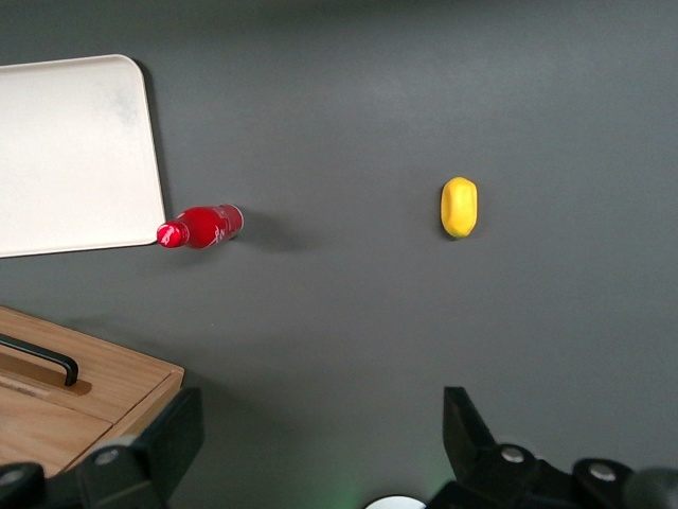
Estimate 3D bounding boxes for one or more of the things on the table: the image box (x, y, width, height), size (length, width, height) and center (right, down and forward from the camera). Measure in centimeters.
red bottle: [157, 205, 87, 44]; [4.7, 4.5, 18.6]; [-16.0, -3.8, 51.8] cm

